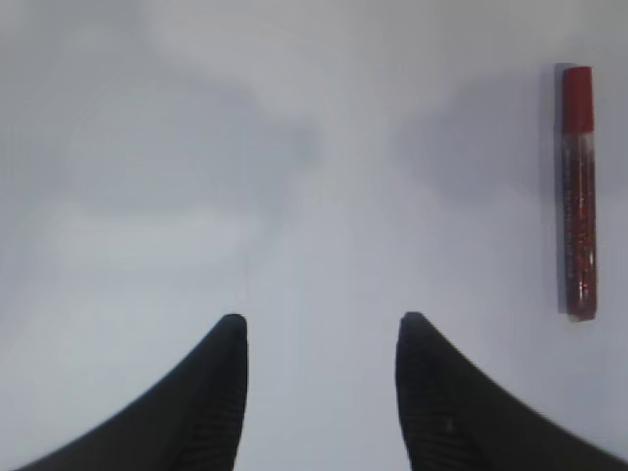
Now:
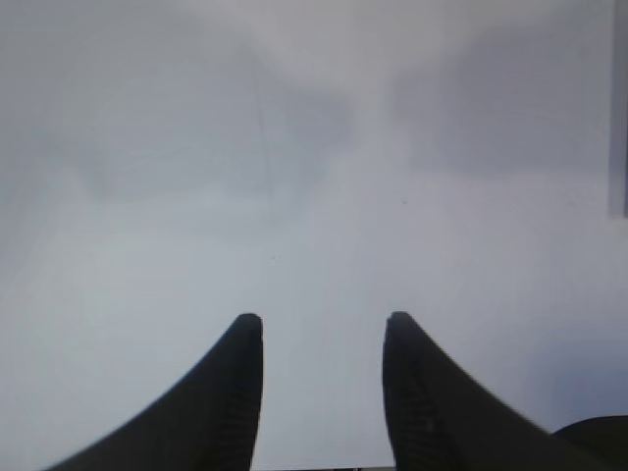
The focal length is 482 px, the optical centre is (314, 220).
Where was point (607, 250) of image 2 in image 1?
[545, 341]
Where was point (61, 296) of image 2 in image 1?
[56, 375]
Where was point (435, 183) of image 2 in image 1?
[396, 279]
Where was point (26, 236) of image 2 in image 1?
[30, 319]
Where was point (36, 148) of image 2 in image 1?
[48, 241]
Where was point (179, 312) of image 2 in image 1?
hidden
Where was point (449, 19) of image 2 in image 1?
[406, 146]
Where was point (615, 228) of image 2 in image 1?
[551, 321]
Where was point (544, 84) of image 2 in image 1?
[484, 200]
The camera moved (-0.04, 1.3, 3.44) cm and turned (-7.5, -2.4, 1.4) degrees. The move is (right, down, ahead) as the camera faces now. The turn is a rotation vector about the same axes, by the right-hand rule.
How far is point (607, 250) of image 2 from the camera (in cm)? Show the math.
In image 1: (545, 341)
Lens distortion: small
Corrected for the turn = (545, 341) rotated by (7.5, 2.4, -1.4) degrees = (567, 272)
Shift in x = 567 - 607 = -40 px
Pixels from centre = 567 - 314 = 253 px
Depth = (focal length * move right - pixels from centre * move ahead) / shift = (482 * (-0.04) - 253 * 3.44) / (-40) = (-19.28 - 870.32) / (-40) = -889.6 / (-40) = 22.2 cm
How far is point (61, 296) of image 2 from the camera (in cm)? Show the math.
In image 1: (56, 375)
Lens distortion: small
Corrected for the turn = (56, 375) rotated by (7.5, 2.4, -1.4) degrees = (92, 311)
Shift in x = 92 - 61 = 31 px
Pixels from centre = 92 - 314 = -222 px
Depth = (focal length * move right - pixels from centre * move ahead) / shift = (482 * (-0.04) - (-222) * 3.44) / 31 = (-19.28 - (-763.68)) / 31 = 744.4 / 31 = 24.0 cm
